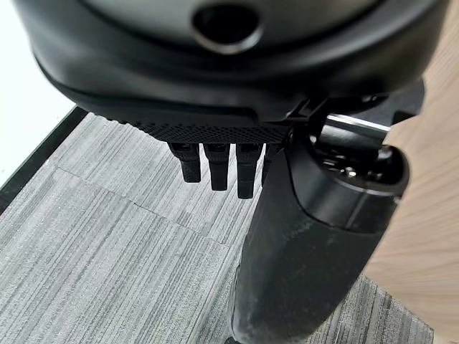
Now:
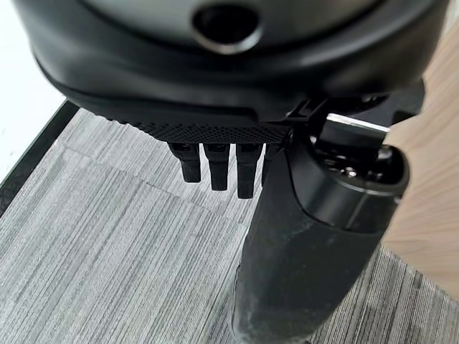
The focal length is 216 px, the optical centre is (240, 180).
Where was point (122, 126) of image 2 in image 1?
[113, 148]
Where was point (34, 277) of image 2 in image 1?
[14, 296]
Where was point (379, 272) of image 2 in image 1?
[351, 293]
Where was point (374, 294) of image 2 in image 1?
[348, 315]
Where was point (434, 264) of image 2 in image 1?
[400, 285]
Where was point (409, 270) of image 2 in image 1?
[379, 291]
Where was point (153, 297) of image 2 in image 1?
[134, 318]
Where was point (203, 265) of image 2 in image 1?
[185, 285]
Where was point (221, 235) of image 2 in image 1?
[204, 255]
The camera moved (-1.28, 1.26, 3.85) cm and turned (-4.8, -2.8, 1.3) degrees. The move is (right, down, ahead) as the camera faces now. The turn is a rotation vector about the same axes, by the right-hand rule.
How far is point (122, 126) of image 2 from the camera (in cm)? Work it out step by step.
Match in image 1: (113, 148)
Lens distortion: small
With the camera's turn undone = (113, 148) rotated by (4.8, 2.8, -1.3) degrees = (124, 133)
Shift in y = 133 - 126 = 7 px, too small to triangulate
Depth ≈ 59.8 cm
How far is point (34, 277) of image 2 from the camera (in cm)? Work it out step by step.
Match in image 1: (14, 296)
Lens distortion: too large to triangulate
Depth ≈ 49.1 cm
